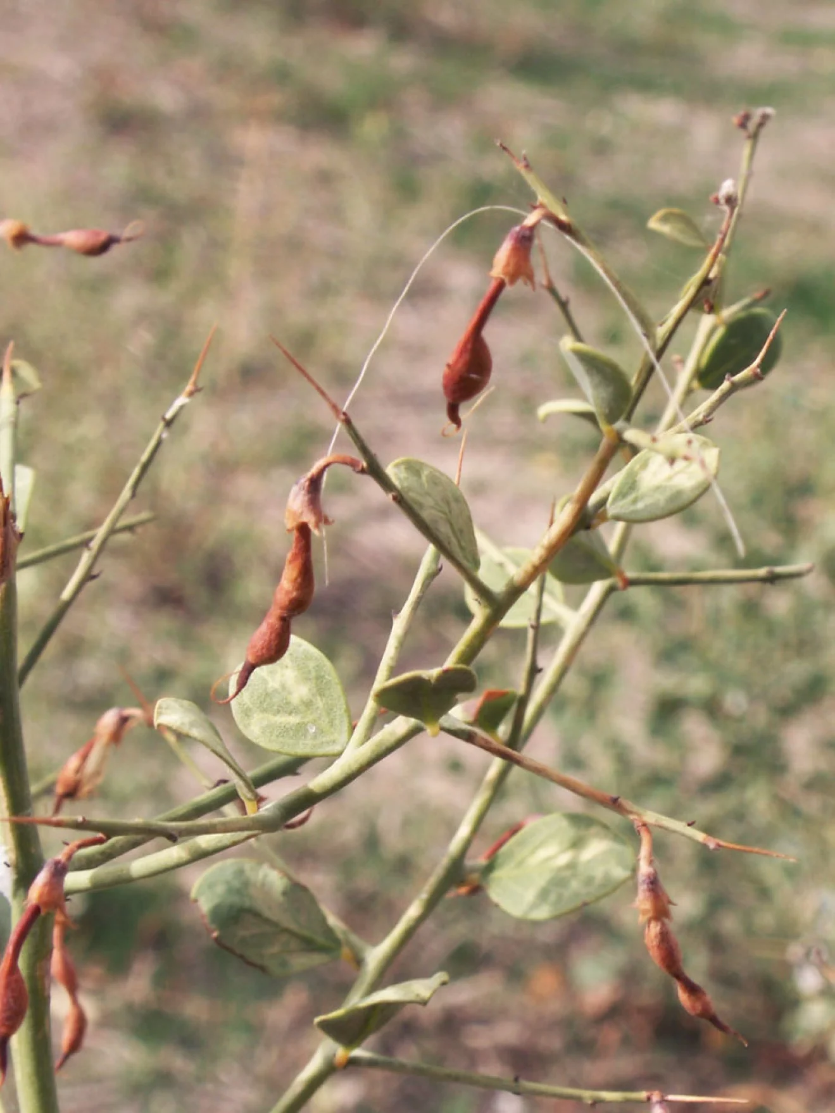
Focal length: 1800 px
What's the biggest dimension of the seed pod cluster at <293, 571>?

2 cm

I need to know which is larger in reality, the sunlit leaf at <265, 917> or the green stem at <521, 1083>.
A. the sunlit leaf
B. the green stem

B

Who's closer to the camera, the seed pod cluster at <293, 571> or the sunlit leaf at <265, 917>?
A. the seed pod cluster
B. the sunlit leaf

A

